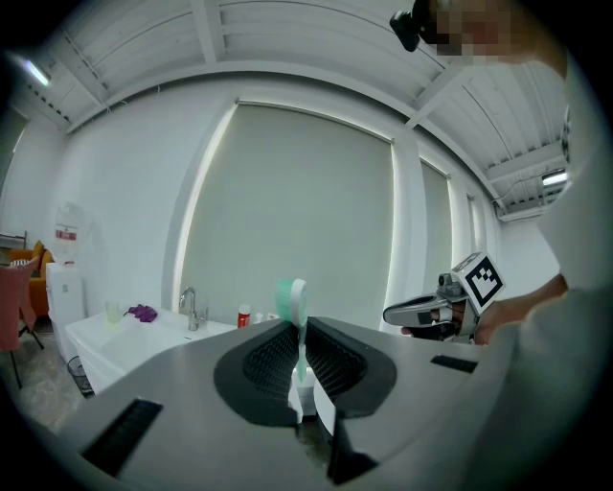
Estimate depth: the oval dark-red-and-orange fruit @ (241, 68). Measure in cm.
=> Not found.
Give the pixel coordinates of a green toothbrush.
=> (292, 299)
